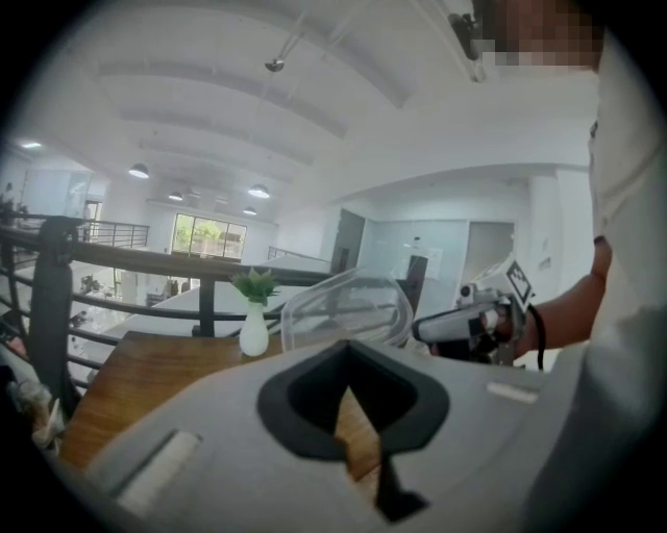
### I need to know if the spot at x=238, y=176 is closer than 40 feet to the camera. Return a boolean.
true

### Find out if the spot at x=485, y=258 is farther than 4 feet from the camera
Return a boolean.
true

### So is the spot at x=448, y=143 further from the camera than 7 feet, would you say? Return a boolean.
false

### Give me the depth of the spot at x=253, y=204. Give it in feet.
18.9 feet

### Which one is closer up, the spot at x=385, y=161 or the spot at x=314, y=254?
the spot at x=385, y=161

### Give the depth of the spot at x=391, y=154 relative to the camera. Give it in feet.
6.1 feet

